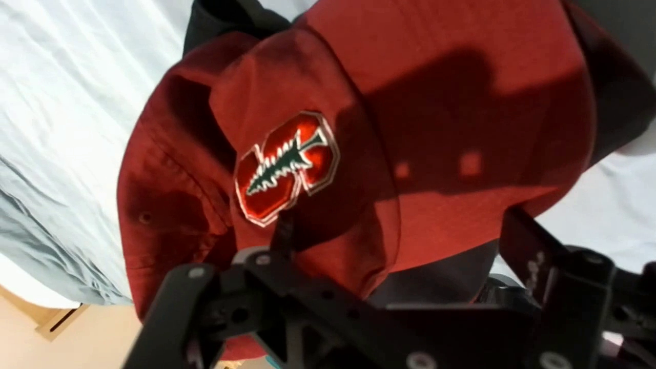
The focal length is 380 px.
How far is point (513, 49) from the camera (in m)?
0.130
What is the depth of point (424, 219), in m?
0.154
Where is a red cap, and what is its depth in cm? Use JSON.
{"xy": [395, 121], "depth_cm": 14.4}
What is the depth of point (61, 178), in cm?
66.8
